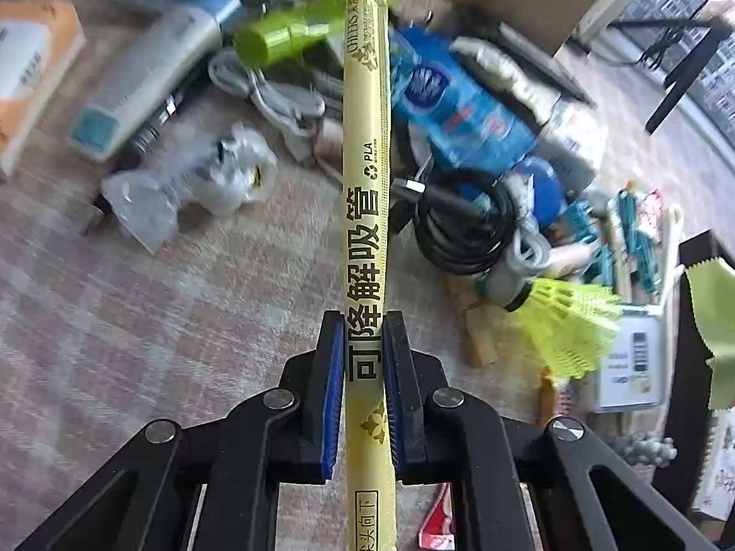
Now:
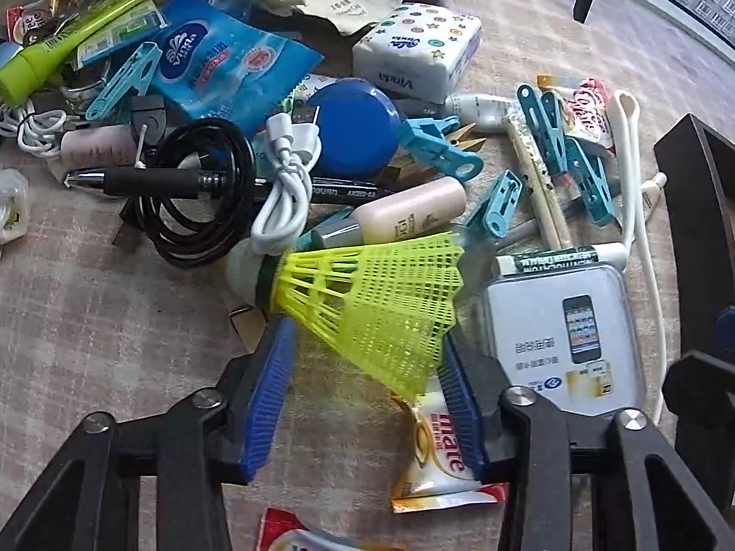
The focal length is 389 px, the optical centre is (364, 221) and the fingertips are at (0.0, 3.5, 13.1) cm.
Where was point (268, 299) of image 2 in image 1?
[519, 305]
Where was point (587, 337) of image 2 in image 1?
[642, 357]
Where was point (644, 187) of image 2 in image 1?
[674, 274]
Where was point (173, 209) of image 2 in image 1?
[436, 223]
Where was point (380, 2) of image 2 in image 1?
[546, 91]
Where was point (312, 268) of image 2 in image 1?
[547, 290]
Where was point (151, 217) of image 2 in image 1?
[424, 225]
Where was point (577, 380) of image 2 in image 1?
[634, 381]
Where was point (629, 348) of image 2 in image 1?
[659, 369]
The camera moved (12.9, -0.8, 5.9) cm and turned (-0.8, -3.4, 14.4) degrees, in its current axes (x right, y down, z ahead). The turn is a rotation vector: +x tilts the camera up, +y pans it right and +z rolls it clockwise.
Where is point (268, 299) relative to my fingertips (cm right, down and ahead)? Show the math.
In image 1: (519, 305)
Lens distortion: small
Corrected for the turn = (519, 305) rotated by (0.8, 3.4, -14.4) degrees = (562, 257)
Disparity in x = 562 - 268 = 294 px
Pixels from centre = 562 - 364 = 198 px
Depth = (focal length * move right - pixels from centre * move ahead) / disparity = (389 * 12.9 - 198 * 5.9) / 294 = (5018.1 - 1168.2) / 294 = 3849.9 / 294 = 13.1 cm
Right of the camera = (x - centre x) * depth / focal length = (268 - 364) * 13.1 / 389 = -3.2 cm
Down from the camera = (y - centre y) * depth / focal length = (299 - 221) * 13.1 / 389 = 2.6 cm
From the fingertips = (right, down, depth) - fingertips = (-3.2, 2.6, 13.1) - (0.0, 3.5, 13.1) = (-3.2, -0.9, 0.0) cm
Between the fingers? maybe
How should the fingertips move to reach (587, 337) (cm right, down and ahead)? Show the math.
In image 1: (642, 357)
Lens distortion: too large to triangulate
Estimated depth: about 13.3 cm
Right of the camera: about 9.0 cm
Down from the camera: about 4.7 cm
From the fingertips = (right, down, depth) - fingertips = (9.0, 4.7, 13.3) - (0.0, 3.5, 13.1) = (9.0, 1.2, 0.2) cm
Between the fingers? no
